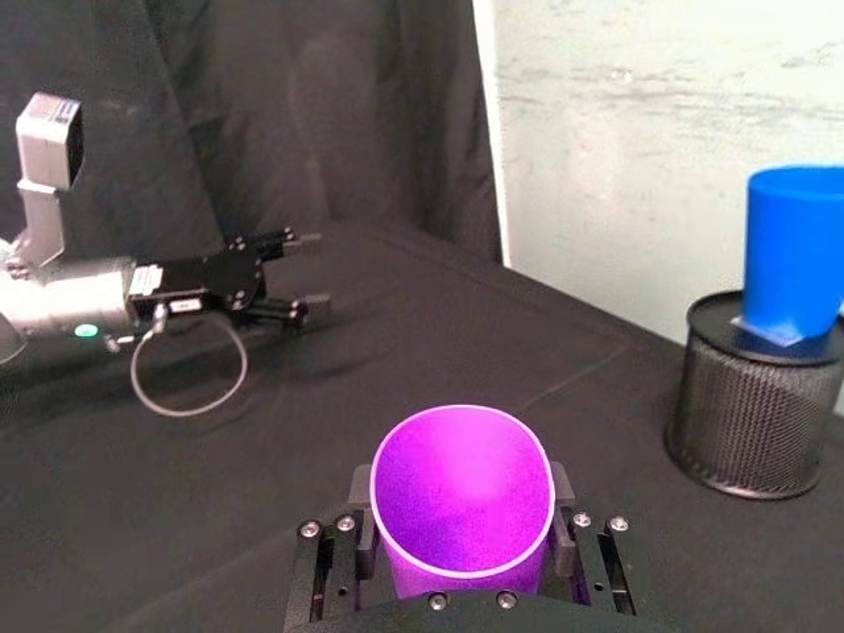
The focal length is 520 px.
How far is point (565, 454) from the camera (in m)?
0.36
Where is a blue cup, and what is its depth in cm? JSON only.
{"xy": [795, 203], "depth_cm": 24.8}
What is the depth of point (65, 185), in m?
0.31
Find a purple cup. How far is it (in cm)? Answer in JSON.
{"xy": [462, 484], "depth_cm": 16.8}
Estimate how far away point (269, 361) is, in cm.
50.9
